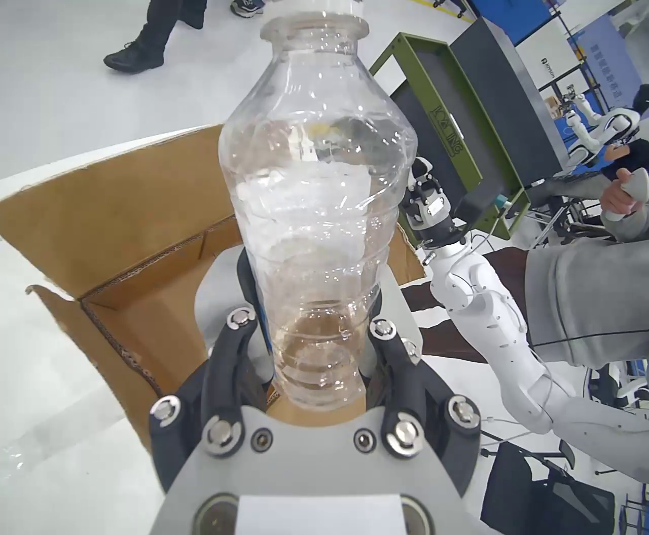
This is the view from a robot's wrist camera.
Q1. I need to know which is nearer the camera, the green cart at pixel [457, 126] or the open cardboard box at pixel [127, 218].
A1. The open cardboard box.

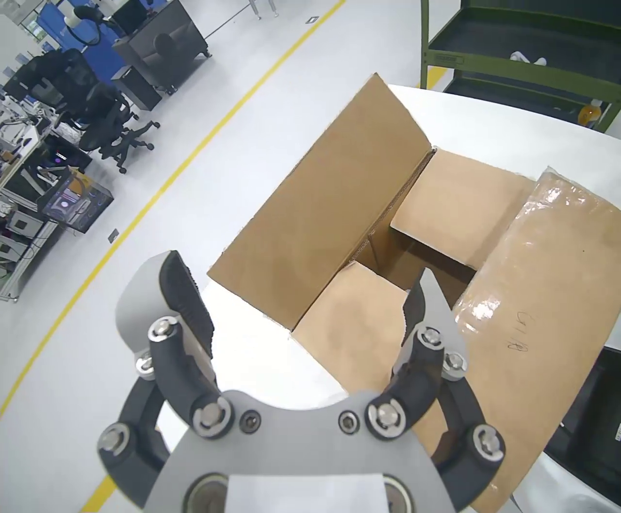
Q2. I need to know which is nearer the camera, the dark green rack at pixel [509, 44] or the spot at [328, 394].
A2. The spot at [328, 394].

